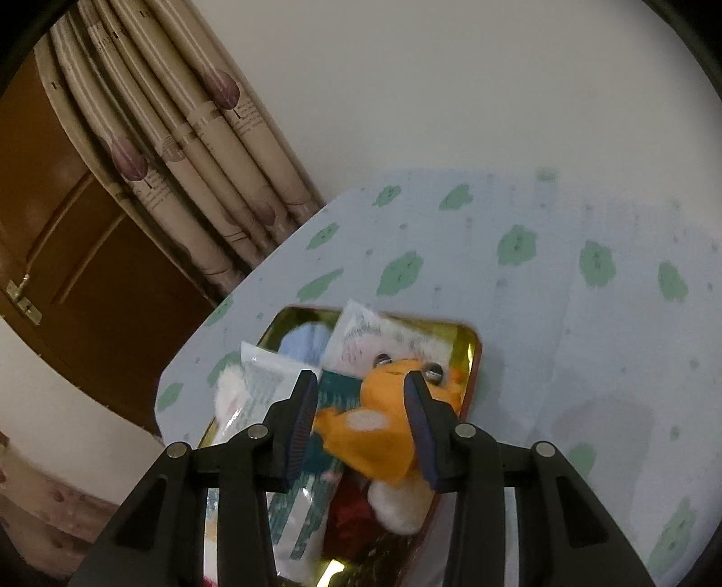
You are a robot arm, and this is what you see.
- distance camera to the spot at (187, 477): 0.053 m
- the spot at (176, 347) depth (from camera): 0.781 m
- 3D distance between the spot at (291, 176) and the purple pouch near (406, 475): not in this picture
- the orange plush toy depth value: 0.115 m
